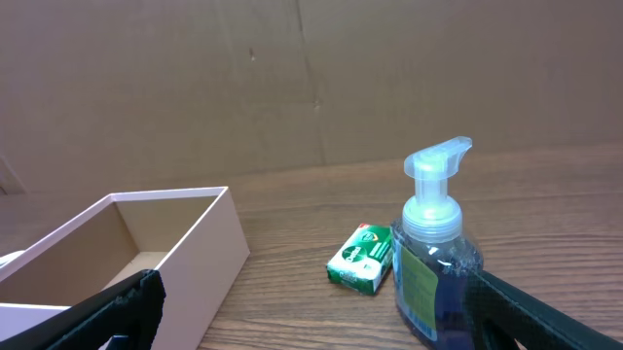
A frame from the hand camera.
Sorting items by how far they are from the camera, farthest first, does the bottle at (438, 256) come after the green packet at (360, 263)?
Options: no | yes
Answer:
yes
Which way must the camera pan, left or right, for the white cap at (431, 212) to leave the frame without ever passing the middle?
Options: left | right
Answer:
left
